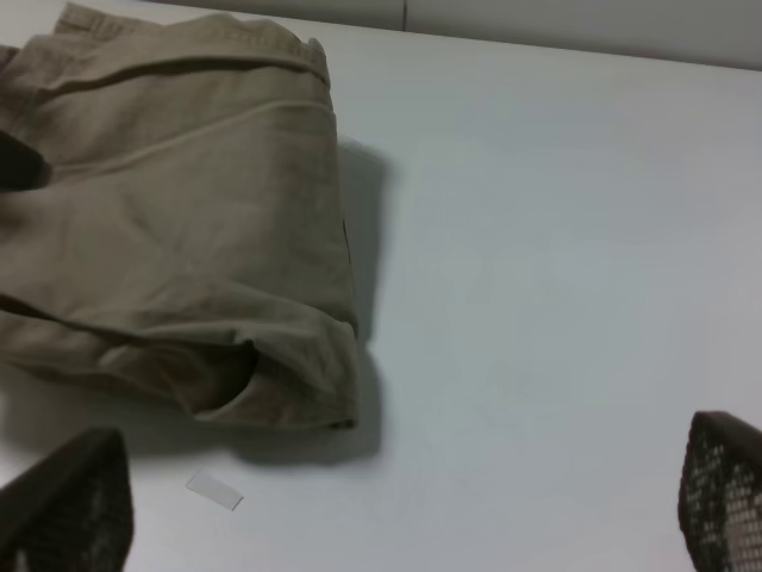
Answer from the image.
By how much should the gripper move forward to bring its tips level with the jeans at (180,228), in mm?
Roughly 271 mm.
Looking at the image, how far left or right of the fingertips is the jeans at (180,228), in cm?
11.0 cm left.
